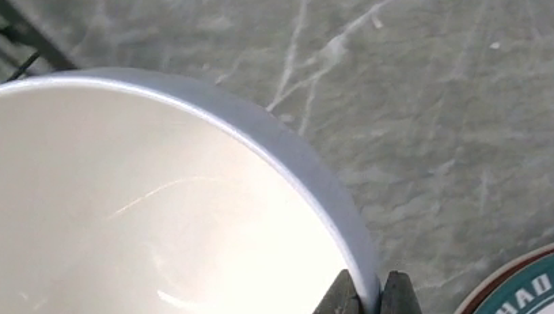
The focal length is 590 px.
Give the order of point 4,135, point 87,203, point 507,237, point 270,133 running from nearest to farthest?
point 270,133
point 4,135
point 87,203
point 507,237

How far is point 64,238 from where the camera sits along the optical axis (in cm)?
17.6

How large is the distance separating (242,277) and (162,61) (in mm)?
258

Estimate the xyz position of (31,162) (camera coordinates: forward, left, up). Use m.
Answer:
(0.158, 0.058, -0.002)

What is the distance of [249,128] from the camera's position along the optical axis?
121 mm

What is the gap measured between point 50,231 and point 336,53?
0.251m

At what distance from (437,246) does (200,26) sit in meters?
0.209

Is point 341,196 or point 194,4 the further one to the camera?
point 194,4

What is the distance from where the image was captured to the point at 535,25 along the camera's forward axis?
0.361 metres

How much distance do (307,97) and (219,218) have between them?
8.63 inches

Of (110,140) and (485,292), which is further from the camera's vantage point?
(485,292)

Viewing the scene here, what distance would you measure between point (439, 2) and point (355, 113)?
90 millimetres

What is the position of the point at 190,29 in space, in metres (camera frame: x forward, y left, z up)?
(0.408, 0.053, 0.082)

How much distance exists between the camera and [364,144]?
0.376 metres

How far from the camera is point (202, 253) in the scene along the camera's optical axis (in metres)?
0.181

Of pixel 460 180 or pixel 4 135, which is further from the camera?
pixel 460 180

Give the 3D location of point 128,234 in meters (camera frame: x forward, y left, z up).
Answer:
(0.182, 0.042, -0.023)

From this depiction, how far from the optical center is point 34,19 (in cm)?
43.0

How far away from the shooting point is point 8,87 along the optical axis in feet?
0.430

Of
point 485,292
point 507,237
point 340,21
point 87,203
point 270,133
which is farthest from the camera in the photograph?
point 340,21

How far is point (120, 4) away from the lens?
42.0 centimetres

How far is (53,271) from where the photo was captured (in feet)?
0.583

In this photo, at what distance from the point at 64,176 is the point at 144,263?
0.035 meters
